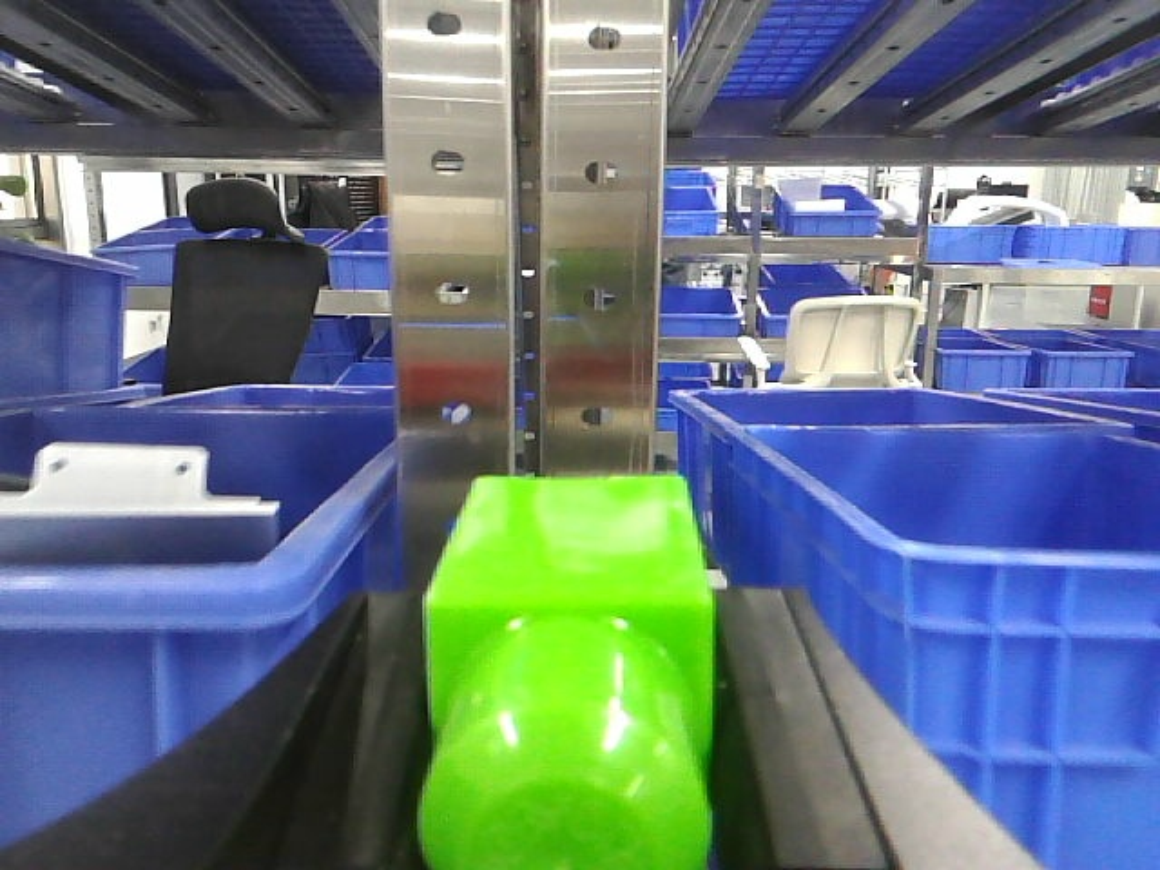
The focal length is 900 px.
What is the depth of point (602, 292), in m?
0.347
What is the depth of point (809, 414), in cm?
123.3
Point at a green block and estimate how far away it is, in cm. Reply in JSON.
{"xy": [570, 599], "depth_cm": 9.5}
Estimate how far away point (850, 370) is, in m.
2.698
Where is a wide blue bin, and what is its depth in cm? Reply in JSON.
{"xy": [122, 657], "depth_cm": 28.2}
